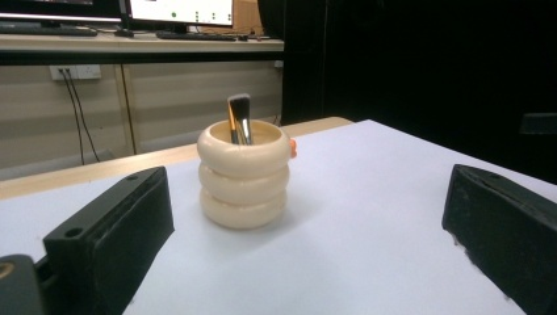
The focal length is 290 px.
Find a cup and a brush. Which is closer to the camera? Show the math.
Cup: pixel (245, 171), depth ≈ 27.6 cm
Brush: pixel (238, 101), depth ≈ 32.8 cm
Comparison: 27.6 < 32.8
Closer to the camera: cup
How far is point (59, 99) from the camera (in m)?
1.170
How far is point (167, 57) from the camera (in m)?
1.037
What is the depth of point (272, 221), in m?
0.332
